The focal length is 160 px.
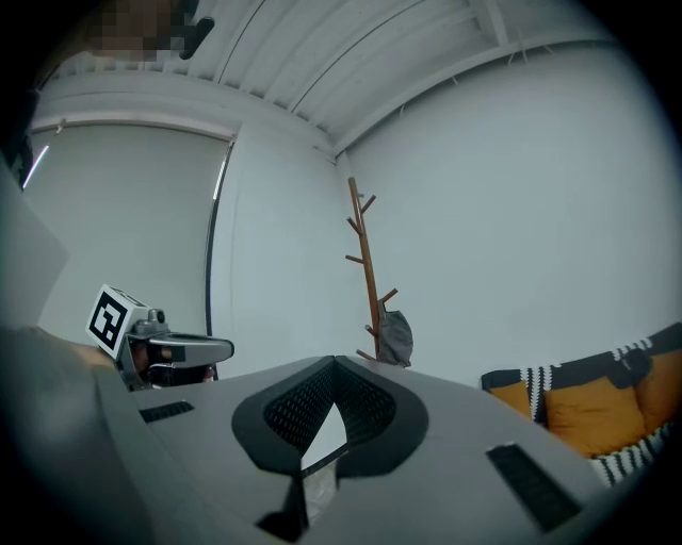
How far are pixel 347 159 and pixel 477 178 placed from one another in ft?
3.854

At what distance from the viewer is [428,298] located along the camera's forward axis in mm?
901

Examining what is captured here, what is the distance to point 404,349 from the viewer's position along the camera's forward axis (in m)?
0.471

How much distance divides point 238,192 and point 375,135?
1.295 metres

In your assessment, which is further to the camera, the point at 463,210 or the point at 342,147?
the point at 342,147

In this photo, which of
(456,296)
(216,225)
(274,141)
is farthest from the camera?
(274,141)

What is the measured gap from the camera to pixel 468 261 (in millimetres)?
753

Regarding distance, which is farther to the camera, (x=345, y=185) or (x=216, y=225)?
(x=345, y=185)

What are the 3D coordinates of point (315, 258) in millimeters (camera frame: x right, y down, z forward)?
(-165, -100, 1046)

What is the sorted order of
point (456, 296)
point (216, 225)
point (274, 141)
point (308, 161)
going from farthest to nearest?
point (308, 161) → point (274, 141) → point (456, 296) → point (216, 225)

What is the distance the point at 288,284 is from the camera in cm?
87.8

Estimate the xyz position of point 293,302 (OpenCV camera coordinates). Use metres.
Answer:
(-0.267, 0.166, 0.878)

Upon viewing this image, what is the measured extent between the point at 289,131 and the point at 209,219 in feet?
3.320

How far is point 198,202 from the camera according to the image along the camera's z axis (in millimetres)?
721

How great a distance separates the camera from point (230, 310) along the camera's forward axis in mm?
647

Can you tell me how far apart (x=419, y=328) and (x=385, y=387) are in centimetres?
102.4

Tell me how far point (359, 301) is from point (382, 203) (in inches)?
30.43

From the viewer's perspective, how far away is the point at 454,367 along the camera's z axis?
2.420ft

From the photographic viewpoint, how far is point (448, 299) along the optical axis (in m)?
0.821

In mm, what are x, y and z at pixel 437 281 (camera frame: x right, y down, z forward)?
(572, 48, 873)

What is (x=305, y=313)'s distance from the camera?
0.914 meters

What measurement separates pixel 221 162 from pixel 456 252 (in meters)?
1.604
